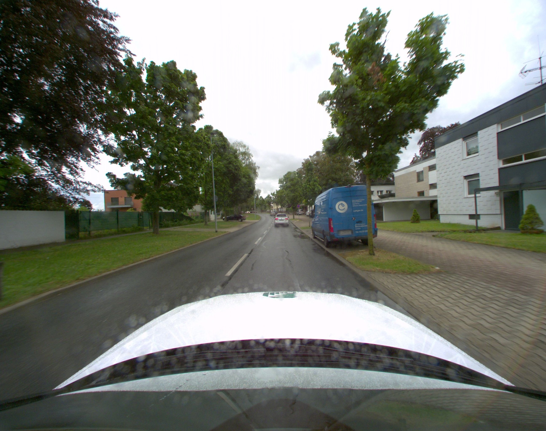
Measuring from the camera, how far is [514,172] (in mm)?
11710

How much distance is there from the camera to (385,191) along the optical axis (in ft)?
162

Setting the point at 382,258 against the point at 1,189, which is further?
the point at 1,189

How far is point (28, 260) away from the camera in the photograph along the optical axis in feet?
23.6

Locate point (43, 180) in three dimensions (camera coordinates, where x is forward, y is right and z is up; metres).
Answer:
(10.16, -11.62, 1.67)

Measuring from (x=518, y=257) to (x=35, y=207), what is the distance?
67.2 ft

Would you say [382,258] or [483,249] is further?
[483,249]

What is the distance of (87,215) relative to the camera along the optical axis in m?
14.4

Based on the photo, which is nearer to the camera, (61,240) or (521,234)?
(521,234)

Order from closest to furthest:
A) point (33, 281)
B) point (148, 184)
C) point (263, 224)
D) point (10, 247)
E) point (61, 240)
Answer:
point (33, 281) → point (10, 247) → point (61, 240) → point (148, 184) → point (263, 224)

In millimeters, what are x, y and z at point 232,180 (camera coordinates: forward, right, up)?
(26172, -5677, 4217)

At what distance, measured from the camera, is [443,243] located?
8122mm

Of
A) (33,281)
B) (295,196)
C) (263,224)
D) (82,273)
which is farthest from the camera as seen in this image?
(295,196)

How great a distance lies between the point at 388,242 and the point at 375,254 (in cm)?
293

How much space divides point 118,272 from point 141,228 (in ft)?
53.1

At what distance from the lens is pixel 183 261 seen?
7101 mm

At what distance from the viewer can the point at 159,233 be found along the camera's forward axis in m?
15.4

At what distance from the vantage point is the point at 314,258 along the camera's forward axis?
23.6 ft

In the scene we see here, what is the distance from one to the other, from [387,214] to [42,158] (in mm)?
29018

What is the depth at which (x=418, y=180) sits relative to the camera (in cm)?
2647

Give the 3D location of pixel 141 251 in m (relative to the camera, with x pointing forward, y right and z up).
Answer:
(8.49, -5.63, -1.52)

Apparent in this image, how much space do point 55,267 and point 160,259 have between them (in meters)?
2.67

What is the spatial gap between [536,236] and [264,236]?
1282 centimetres
